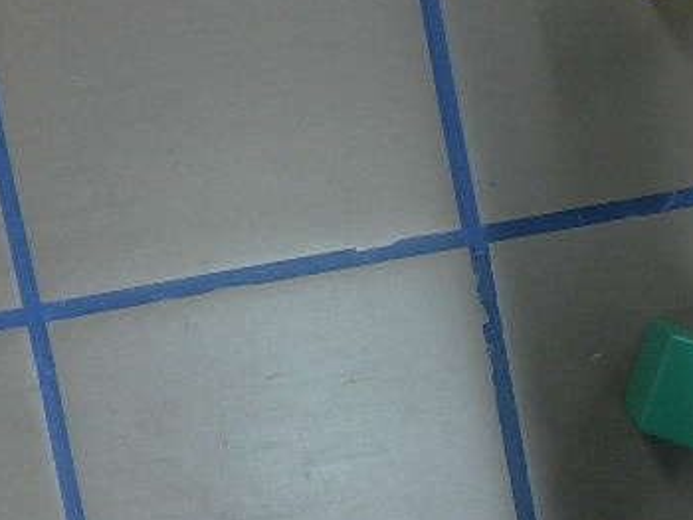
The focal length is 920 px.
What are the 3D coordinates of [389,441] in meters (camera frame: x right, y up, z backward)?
(0.023, -0.096, -0.489)

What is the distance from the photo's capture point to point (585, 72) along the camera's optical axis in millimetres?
456

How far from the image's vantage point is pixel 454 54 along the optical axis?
0.463 metres

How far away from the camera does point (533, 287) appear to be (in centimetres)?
47.1

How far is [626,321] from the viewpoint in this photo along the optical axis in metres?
0.467

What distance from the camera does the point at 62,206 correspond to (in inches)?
19.57

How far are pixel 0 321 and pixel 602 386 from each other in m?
0.318

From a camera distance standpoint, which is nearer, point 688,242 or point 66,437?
point 688,242

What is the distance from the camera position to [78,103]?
1.609 ft

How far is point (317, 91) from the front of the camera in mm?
474

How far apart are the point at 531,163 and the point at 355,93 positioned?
9.8 cm

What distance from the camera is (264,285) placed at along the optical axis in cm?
48.8

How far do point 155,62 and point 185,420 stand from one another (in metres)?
0.188

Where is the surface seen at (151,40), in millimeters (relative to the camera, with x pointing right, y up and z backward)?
(-100, 114, -482)

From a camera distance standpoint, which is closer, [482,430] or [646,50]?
[646,50]

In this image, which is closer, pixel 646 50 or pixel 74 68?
pixel 646 50

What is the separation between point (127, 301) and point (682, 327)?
289 mm

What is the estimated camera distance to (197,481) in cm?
50.4

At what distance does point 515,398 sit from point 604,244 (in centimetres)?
9.3

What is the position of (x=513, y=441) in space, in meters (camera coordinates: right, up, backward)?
(0.088, -0.096, -0.480)

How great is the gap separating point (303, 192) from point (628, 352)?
188 mm
